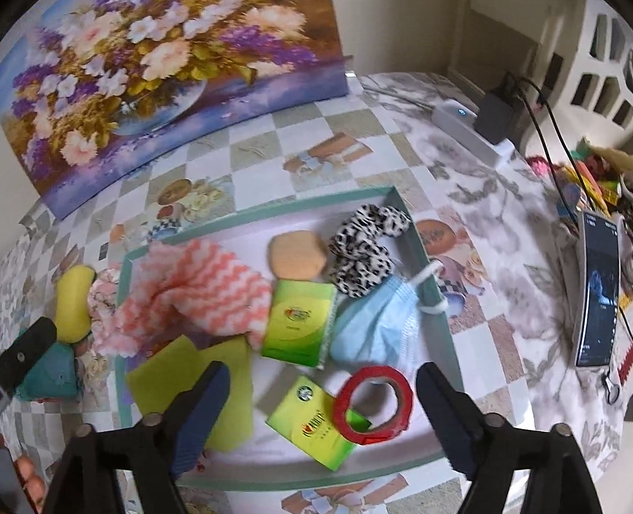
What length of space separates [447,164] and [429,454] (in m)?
0.304

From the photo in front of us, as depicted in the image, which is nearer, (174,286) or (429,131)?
(174,286)

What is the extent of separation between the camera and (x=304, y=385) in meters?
0.175

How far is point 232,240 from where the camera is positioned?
26.4 centimetres

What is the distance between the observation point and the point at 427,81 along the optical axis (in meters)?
0.386

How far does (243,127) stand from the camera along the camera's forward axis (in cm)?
35.7

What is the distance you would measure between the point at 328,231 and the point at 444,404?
19.8cm

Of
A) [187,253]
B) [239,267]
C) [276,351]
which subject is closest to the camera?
[276,351]

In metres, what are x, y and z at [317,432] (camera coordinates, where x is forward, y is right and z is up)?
(0.158, 0.000, -0.121)

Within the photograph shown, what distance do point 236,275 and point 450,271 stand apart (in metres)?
0.193

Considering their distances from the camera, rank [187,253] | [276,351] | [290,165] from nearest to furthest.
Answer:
[276,351]
[187,253]
[290,165]

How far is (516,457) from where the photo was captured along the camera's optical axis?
4.3 centimetres

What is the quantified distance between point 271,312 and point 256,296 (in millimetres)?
19

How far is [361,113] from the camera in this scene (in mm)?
337

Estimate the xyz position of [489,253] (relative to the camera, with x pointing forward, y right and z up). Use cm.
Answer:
(23.1, 17.2, 0.8)

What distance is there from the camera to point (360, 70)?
0.404 m

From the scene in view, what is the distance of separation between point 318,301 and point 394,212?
0.094 m

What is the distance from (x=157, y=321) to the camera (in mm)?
189

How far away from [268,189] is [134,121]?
0.871ft

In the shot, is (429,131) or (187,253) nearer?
(187,253)

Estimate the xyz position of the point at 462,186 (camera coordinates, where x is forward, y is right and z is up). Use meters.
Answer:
(0.270, 0.166, 0.085)

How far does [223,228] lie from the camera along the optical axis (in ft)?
0.832

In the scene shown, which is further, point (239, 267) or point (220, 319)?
point (239, 267)
